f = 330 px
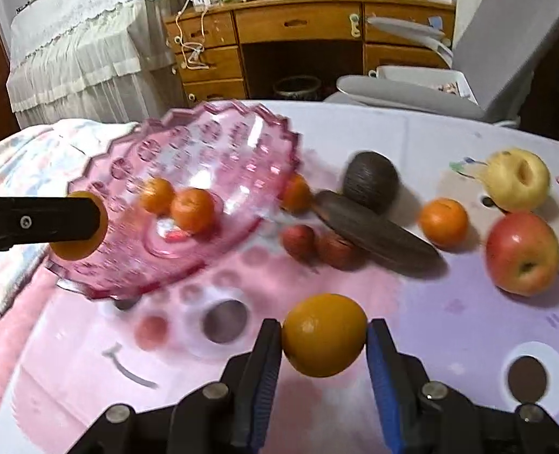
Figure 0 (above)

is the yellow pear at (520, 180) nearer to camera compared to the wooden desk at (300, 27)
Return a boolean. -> true
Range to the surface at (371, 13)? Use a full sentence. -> From the viewpoint of this photo, the surface at (371, 13) is 36.3 in away.
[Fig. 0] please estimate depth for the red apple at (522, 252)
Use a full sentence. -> From the lens, the red apple at (522, 252) is about 7.6 in away.
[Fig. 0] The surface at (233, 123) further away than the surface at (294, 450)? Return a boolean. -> true
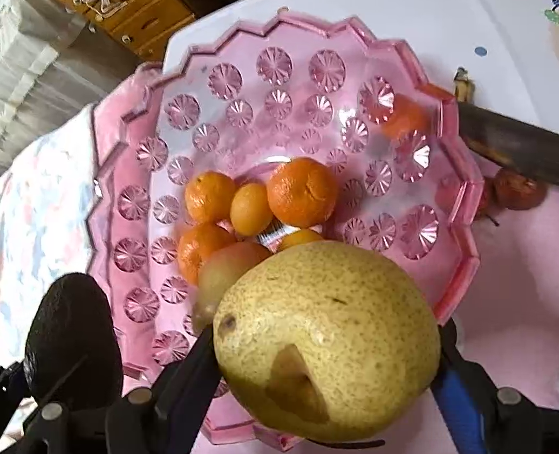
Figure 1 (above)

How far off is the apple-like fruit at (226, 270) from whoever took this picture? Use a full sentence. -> The camera sees the apple-like fruit at (226, 270) at a depth of 6.9 in.
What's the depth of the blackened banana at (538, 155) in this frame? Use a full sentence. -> The blackened banana at (538, 155) lies at roughly 5.3 in from the camera.
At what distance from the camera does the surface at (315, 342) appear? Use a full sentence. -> Seen from the camera, the surface at (315, 342) lies at a depth of 3.2 in.
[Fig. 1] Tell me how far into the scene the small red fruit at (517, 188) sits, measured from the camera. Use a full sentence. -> The z-distance from the camera to the small red fruit at (517, 188) is 6.0 in.
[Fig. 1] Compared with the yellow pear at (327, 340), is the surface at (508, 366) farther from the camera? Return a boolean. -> true
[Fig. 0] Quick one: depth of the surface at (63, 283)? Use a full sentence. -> The estimated depth of the surface at (63, 283) from the camera is 8.9 in.
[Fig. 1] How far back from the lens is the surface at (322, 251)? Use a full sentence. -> The surface at (322, 251) has a depth from the camera of 3.8 in.
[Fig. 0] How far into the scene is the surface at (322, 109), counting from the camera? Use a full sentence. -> The surface at (322, 109) has a depth from the camera of 18.4 in.
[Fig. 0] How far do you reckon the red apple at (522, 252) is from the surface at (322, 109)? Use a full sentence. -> The red apple at (522, 252) and the surface at (322, 109) sit about 14.0 in from each other.
